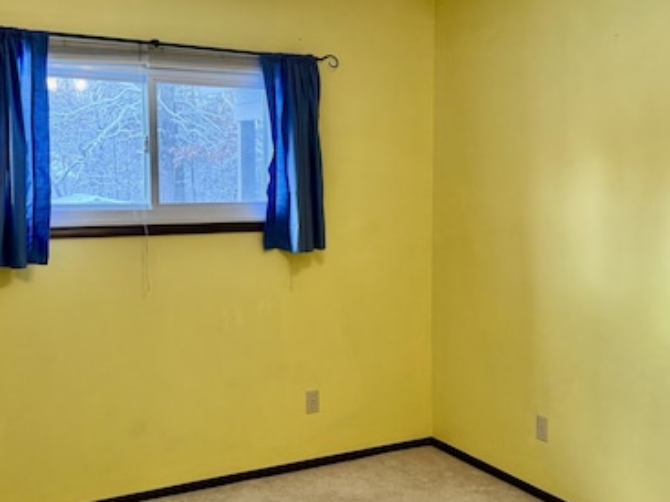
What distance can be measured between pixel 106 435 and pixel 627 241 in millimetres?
2324

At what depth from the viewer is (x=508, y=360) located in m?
3.63

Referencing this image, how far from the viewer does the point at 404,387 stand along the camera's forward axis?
409cm

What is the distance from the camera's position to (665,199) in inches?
112

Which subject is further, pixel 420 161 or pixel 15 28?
pixel 420 161

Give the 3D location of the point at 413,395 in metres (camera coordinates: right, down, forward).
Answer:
(0.42, 0.77, 4.13)

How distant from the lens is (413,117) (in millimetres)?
4011

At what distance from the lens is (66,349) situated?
10.6ft

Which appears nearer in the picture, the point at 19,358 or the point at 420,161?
the point at 19,358

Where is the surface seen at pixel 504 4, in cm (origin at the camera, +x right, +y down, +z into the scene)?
(79, -115, 353)

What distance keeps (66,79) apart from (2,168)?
490 millimetres

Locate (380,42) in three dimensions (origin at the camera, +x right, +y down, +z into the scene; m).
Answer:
(0.23, -1.06, 3.87)

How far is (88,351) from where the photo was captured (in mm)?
3283

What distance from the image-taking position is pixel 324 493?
352 cm

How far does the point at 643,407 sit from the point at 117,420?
2183 mm

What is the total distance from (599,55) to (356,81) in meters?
1.22

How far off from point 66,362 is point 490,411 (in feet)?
6.51

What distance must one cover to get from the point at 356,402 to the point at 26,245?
71.1 inches

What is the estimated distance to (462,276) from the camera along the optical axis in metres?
3.91

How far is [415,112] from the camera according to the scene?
4009mm
